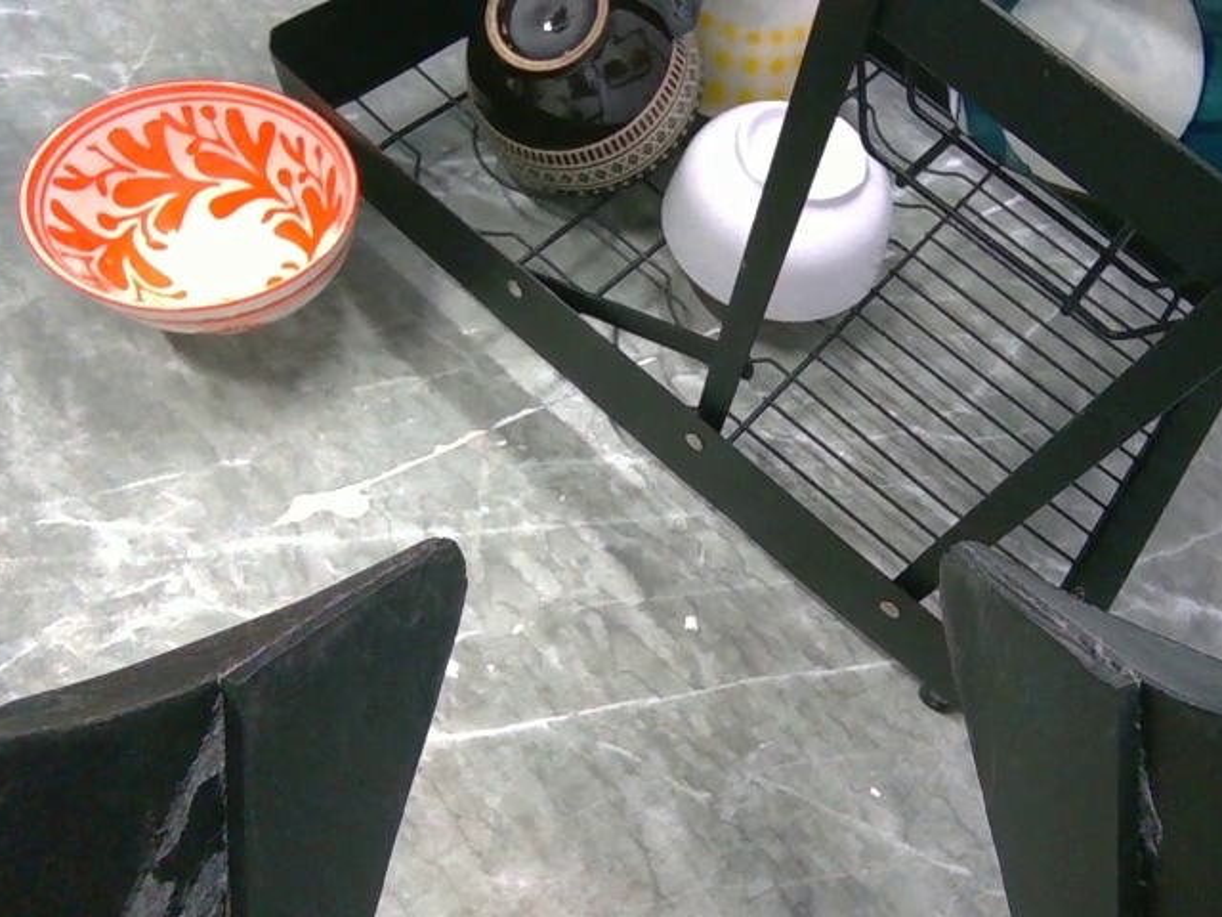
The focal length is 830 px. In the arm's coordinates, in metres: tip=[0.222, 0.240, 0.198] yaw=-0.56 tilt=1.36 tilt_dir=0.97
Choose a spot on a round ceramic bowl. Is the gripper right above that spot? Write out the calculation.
Round ceramic bowl: at (191, 180)
Where the gripper would land: (622, 735)
Offset right in the picture ≈ -0.200 m
Offset up in the picture ≈ 0.213 m
Picture right, in the arm's axes = (cos(yaw), sin(yaw)) = (cos(-0.56), sin(-0.56)) = (0.847, -0.531)
Picture up, in the arm's axes = (-sin(yaw), cos(yaw)) = (0.531, 0.847)
Move = offset right × picture right + offset up × picture up = -0.200 × (0.847, -0.531) + 0.213 × (0.531, 0.847) = (-0.056, 0.287) m
Target = tip + move = (0.222, 0.240) + (-0.056, 0.287) = (0.166, 0.527) m
Distance to move = √((-0.056)² + 0.287²) = 0.292 m
Lined up (within 0.02 m)? 0.292 ≥ 0.02, so no
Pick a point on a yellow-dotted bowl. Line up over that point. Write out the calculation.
Yellow-dotted bowl: at (766, 46)
Where the gripper would land: (622, 735)
Offset right in the picture ≈ 0.046 m
Offset up in the picture ≈ 0.314 m
Picture right, in the arm's axes = (cos(yaw), sin(yaw)) = (cos(-0.56), sin(-0.56)) = (0.847, -0.531)
Picture up, in the arm's axes = (-sin(yaw), cos(yaw)) = (0.531, 0.847)
Move = offset right × picture right + offset up × picture up = 0.046 × (0.847, -0.531) + 0.314 × (0.531, 0.847) = (0.206, 0.242) m
Target = tip + move = (0.222, 0.240) + (0.206, 0.242) = (0.428, 0.482) m
Distance to move = √(0.206² + 0.242²) = 0.318 m
Lined up already (within 0.02 m)? 0.318 ≥ 0.02, so no
